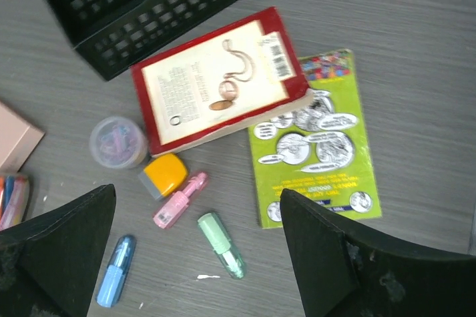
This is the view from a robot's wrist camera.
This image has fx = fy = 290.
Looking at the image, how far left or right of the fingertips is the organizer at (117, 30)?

The lateral move that lines the hand up with the organizer is 91 millimetres left.

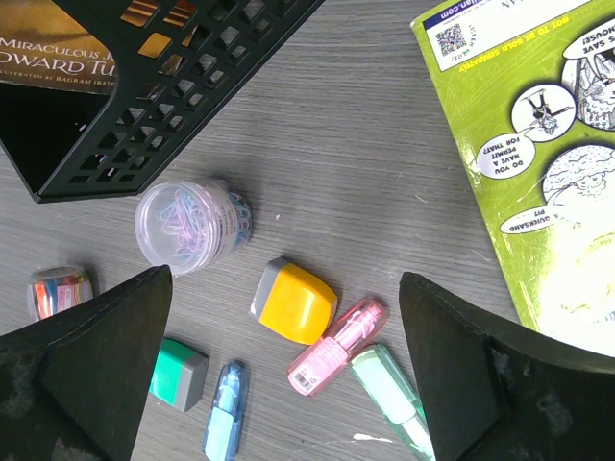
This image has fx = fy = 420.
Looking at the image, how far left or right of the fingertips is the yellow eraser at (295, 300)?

The lateral move that lines the hand up with the yellow eraser at (295, 300) is 6 millimetres right.

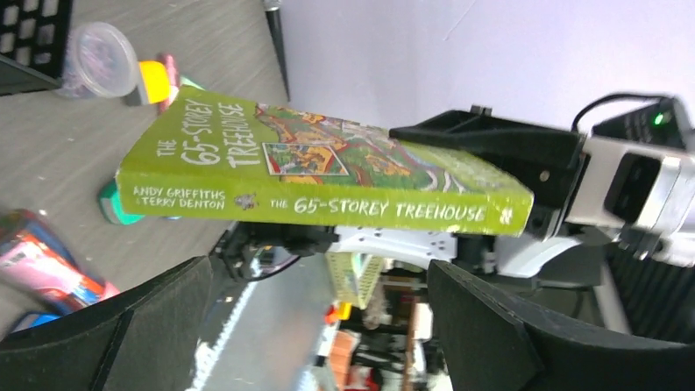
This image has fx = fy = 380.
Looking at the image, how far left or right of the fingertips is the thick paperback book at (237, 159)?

The lateral move that lines the hand up with the thick paperback book is 37 millimetres left.

